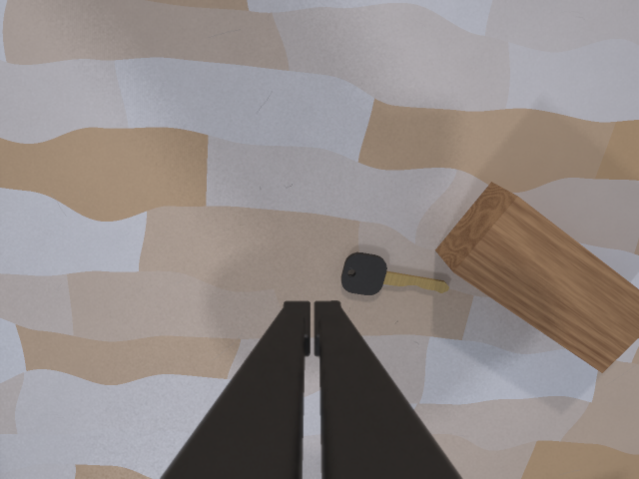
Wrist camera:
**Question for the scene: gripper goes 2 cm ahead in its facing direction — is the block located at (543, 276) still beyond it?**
yes

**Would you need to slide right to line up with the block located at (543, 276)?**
yes

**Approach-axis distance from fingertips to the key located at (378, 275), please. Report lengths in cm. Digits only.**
7.2

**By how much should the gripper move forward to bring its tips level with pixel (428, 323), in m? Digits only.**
0.076

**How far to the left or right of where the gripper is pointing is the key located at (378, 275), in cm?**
right by 3.2

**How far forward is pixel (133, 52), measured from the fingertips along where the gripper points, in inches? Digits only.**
2.7

